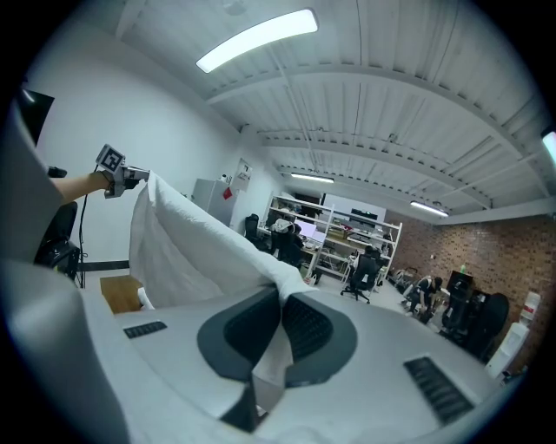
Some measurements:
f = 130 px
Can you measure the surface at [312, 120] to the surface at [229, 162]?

approximately 1.682 m

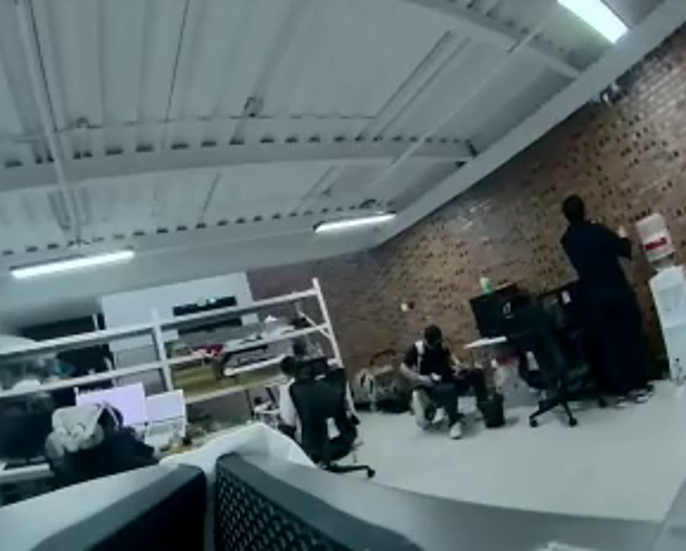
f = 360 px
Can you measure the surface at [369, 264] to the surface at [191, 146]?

approximately 4.056 m

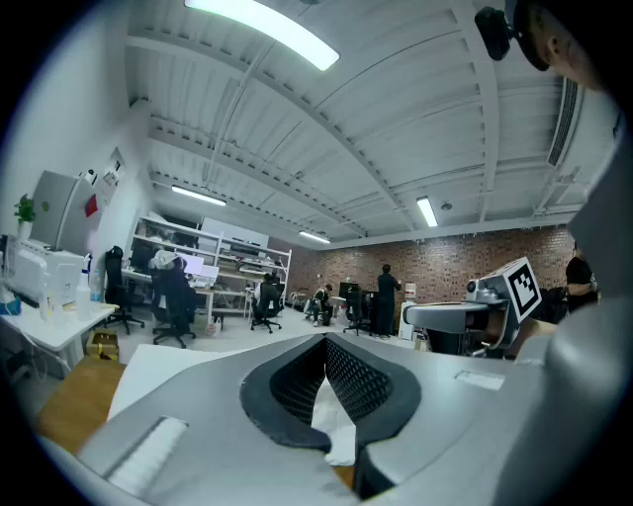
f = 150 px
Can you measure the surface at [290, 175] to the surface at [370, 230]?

approximately 2.951 m

